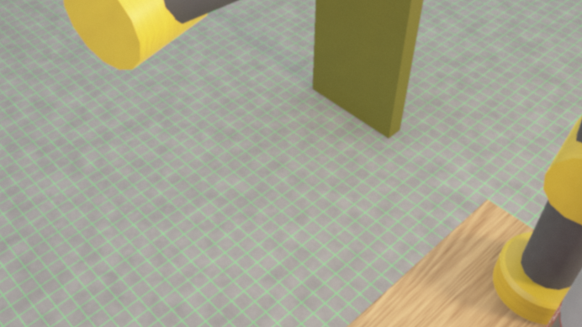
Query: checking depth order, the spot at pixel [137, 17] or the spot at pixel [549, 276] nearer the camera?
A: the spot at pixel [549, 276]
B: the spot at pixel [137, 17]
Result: B
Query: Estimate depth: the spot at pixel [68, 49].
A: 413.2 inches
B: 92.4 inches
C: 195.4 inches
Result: B
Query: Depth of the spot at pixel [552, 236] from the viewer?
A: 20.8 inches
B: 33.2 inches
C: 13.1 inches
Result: A
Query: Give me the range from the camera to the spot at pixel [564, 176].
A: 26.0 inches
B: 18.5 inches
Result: B
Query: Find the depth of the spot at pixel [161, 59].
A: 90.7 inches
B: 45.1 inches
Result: A
